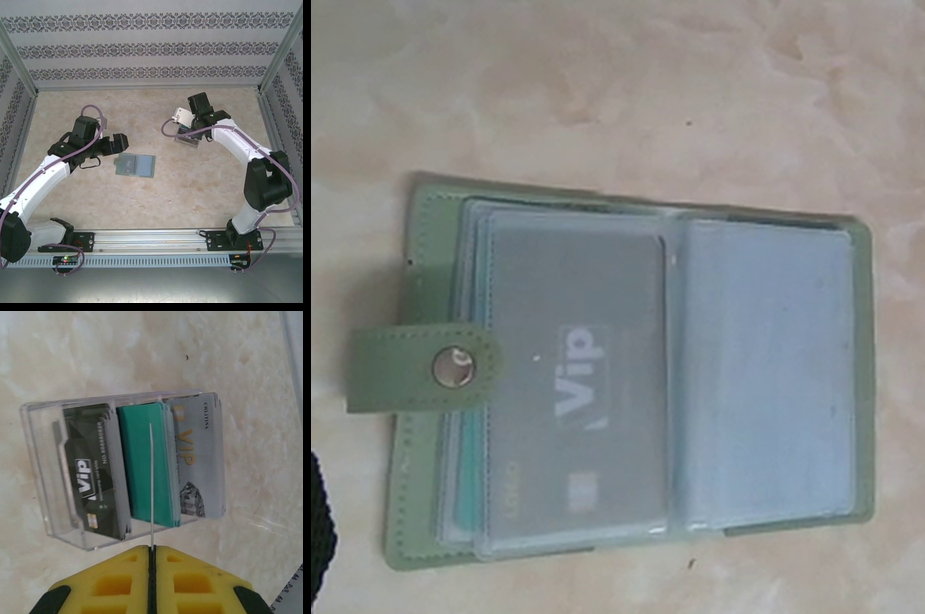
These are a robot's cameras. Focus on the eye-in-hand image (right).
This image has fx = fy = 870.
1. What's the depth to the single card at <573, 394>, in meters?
0.255m
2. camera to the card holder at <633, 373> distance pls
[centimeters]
26.5cm
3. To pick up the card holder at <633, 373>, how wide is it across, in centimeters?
10.5cm
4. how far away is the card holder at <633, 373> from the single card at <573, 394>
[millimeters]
20mm
